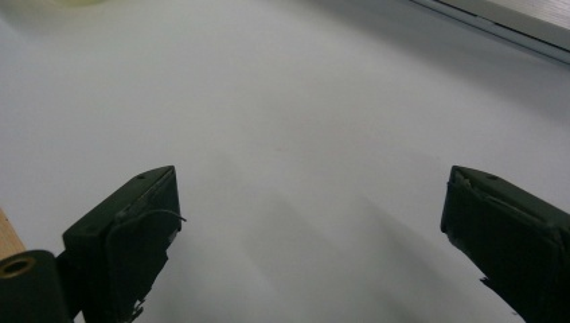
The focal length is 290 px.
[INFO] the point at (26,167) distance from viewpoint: 6.0 inches
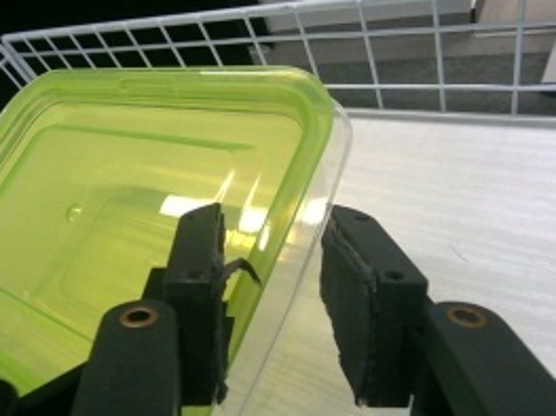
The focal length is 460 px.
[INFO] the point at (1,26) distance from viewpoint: 40.1 inches
